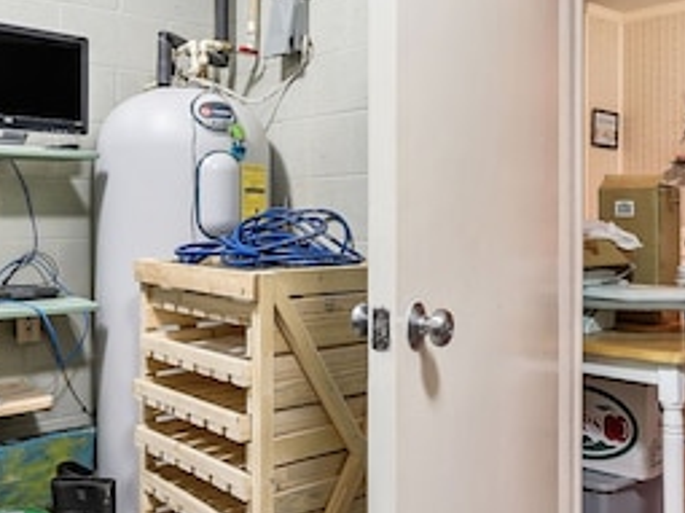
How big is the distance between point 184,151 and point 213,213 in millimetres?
206

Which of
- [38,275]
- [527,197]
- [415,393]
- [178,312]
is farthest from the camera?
[38,275]

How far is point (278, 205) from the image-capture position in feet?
8.89

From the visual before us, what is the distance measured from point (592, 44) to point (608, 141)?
2.04 feet

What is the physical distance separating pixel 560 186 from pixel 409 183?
0.86 meters

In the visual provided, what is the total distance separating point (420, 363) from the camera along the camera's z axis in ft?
4.00

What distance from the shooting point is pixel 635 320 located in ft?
7.92

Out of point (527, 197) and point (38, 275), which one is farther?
point (38, 275)

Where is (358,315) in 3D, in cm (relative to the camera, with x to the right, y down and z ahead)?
(3, 9, 120)

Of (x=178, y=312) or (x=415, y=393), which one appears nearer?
(x=415, y=393)

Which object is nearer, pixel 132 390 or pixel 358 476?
pixel 358 476

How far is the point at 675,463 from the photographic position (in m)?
2.06

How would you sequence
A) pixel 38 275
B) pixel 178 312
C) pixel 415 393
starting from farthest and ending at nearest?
1. pixel 38 275
2. pixel 178 312
3. pixel 415 393

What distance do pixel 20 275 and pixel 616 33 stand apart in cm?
398

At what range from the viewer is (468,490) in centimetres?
138

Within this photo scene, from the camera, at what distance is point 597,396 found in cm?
245

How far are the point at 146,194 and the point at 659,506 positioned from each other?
6.46ft

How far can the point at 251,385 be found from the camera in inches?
65.6

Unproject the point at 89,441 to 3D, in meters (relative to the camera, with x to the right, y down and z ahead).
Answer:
(-0.82, 0.60, 2.59)

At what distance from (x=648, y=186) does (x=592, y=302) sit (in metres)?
0.50

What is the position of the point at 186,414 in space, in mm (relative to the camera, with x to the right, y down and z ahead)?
(-367, 375, 1872)

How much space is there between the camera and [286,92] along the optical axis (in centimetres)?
265

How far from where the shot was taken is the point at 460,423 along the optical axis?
52.7 inches
